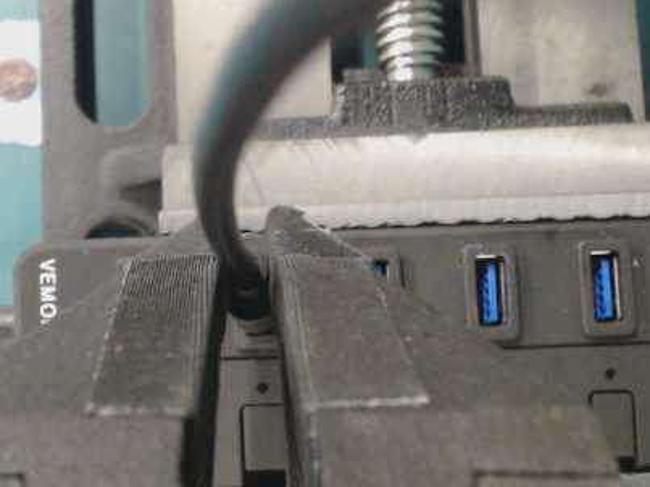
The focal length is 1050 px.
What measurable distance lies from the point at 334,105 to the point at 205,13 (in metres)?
0.037

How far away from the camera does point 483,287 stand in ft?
0.631

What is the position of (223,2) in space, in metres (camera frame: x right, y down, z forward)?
(-0.021, -0.051, 0.221)

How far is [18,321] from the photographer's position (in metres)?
0.184

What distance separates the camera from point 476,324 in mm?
189

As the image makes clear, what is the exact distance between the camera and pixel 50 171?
9.23 inches

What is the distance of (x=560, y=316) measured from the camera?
0.628ft

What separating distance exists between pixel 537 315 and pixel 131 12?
0.410 feet

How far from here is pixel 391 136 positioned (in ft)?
0.638

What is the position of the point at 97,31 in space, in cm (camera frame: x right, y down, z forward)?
(-5.5, -5.1, 25.1)

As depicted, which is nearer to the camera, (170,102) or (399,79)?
(399,79)

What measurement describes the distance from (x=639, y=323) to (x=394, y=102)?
0.198ft

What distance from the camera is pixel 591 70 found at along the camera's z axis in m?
0.225

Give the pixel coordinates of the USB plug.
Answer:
[250, 291]

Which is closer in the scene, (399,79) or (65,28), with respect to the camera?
(399,79)

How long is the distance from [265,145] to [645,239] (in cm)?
7.1

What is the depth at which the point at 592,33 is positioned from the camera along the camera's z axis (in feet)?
0.742
